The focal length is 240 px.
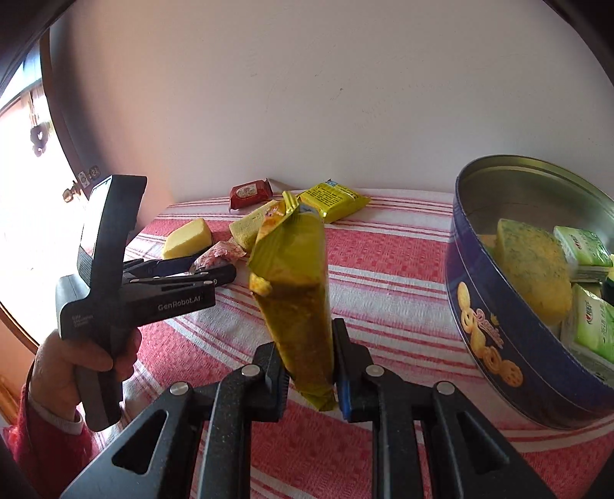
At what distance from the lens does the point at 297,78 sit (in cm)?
23.5

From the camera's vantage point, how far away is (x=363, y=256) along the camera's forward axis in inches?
8.35

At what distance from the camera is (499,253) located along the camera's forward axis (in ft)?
0.348

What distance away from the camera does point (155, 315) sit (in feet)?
0.428

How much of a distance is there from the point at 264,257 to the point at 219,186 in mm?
434

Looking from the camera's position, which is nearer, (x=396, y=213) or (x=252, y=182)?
(x=396, y=213)

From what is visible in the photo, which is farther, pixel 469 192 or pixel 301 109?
pixel 301 109

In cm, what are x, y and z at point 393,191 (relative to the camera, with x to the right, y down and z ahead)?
(11.3, -9.0, 28.3)

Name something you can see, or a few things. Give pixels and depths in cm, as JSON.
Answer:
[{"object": "yellow snack pack", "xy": [295, 276], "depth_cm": 5.7}]

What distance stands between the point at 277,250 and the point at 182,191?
0.545 metres

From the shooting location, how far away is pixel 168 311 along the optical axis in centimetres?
13.9

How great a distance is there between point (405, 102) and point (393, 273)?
0.199 m

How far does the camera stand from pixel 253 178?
1.268 feet

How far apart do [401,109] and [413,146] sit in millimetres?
50

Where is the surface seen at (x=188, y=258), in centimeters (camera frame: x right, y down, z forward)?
(-14.0, -0.2, 25.3)

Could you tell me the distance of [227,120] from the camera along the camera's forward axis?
1.041 ft

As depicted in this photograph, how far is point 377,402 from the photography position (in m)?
0.063

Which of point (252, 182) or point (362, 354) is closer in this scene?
point (362, 354)
